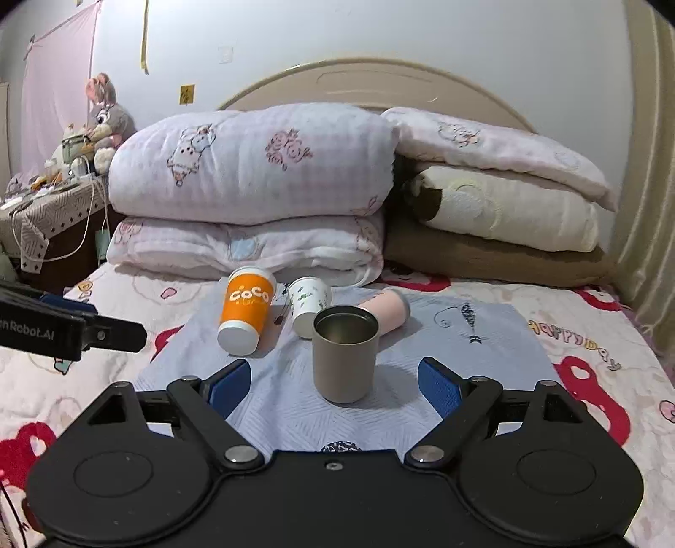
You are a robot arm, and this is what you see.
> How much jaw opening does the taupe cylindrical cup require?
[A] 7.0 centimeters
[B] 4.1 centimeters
A
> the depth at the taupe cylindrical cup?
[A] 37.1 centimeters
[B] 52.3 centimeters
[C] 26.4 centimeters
A
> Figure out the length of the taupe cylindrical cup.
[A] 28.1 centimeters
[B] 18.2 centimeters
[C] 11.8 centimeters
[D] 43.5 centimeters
C
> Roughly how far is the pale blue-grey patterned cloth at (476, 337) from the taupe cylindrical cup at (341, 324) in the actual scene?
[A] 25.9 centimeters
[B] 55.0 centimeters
A
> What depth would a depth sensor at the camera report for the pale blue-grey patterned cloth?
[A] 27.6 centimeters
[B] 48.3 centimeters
B
